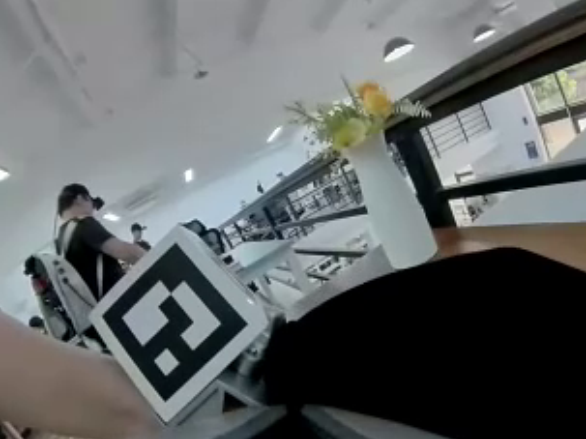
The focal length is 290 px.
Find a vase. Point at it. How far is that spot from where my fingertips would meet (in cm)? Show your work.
Where the fingertips would meet: pixel (277, 402), depth ≈ 10.7 cm
Vase: pixel (399, 219), depth ≈ 49.5 cm
Forward = object depth - fingertip depth = 49.5 - 10.7 = 38.8 cm
Right of the fingertips ≈ 18.8 cm
Down from the fingertips ≈ -13.2 cm
Straight-line distance = sqrt(forward^2 + right^2 + down^2) = sqrt(38.8^2 + 18.8^2 + (-13.2)^2) = 45.1 cm
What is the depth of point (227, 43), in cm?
358.5
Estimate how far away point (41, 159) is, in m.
3.327
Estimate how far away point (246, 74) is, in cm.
387.5
